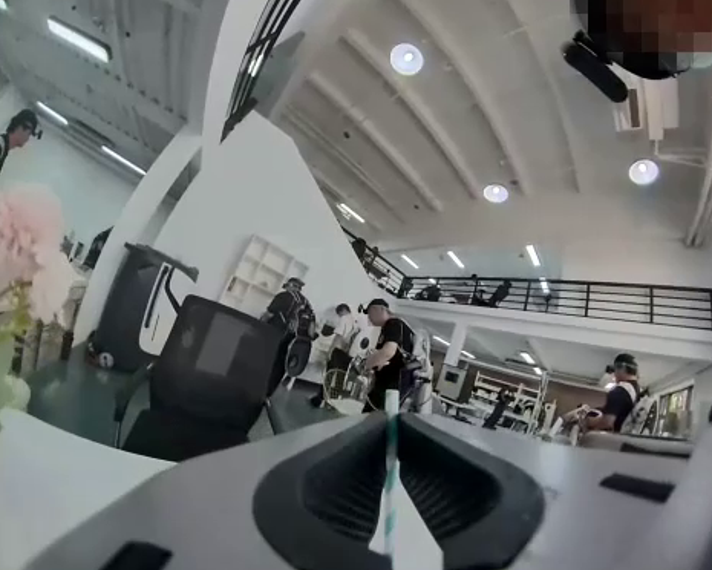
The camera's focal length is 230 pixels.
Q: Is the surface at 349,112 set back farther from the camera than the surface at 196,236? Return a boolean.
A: True
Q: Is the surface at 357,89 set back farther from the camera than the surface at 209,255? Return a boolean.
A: True
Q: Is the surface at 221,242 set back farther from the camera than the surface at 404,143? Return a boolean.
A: False
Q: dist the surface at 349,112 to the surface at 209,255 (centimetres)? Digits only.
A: 520
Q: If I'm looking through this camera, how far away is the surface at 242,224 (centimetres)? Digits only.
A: 341
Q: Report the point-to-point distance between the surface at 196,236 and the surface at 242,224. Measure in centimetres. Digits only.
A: 69
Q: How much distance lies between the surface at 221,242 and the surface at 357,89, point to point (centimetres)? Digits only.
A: 511
